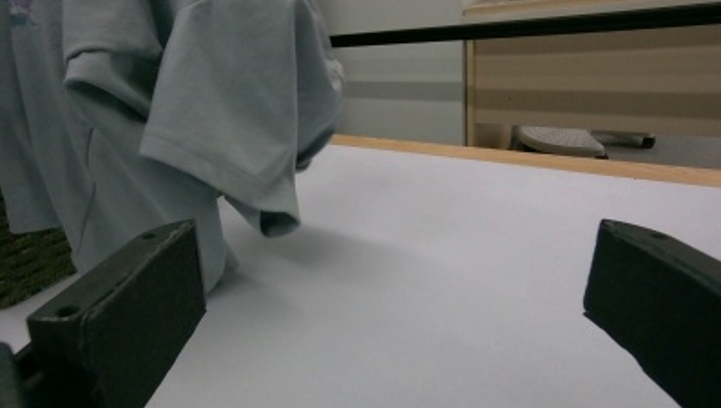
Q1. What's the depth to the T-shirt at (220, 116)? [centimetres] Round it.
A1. approximately 25 centimetres

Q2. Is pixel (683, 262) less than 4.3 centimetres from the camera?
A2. no

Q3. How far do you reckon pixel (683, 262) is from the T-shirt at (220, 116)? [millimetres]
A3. approximately 236 millimetres

